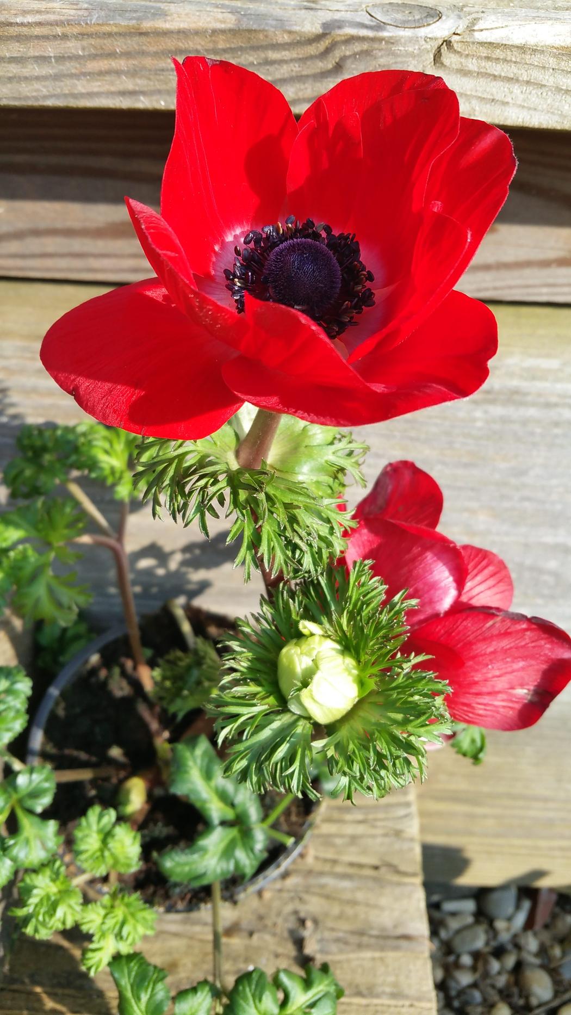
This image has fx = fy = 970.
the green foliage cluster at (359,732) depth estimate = 20.1 cm
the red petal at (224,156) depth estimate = 18.8 cm
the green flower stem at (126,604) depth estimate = 30.7 cm
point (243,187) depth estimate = 19.3 cm
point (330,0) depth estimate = 23.5 cm
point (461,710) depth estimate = 21.5 cm
